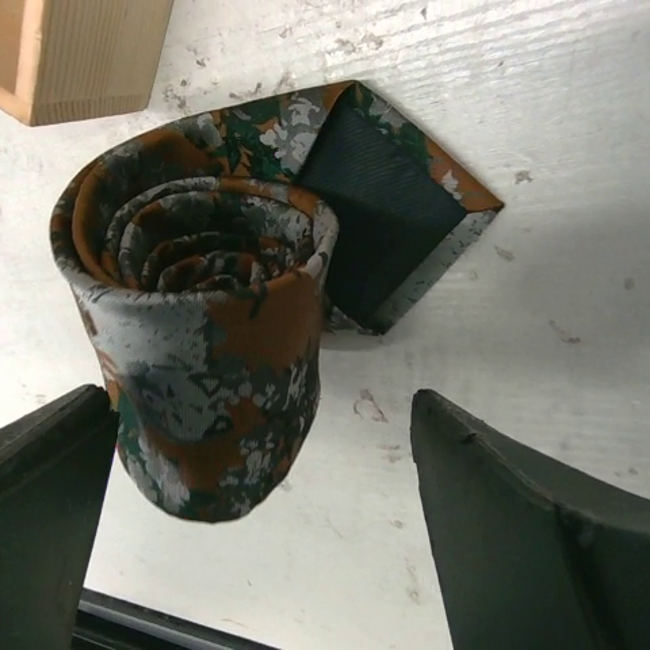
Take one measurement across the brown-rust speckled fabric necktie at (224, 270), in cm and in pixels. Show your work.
True size ≈ 11.2 cm
Edge pixels: (115, 406), (370, 91)
Size in the image = √((370 − 115)² + (406 − 91)²) = 405 px
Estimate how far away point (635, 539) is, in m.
0.06
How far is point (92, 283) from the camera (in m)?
0.13
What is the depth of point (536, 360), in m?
0.18
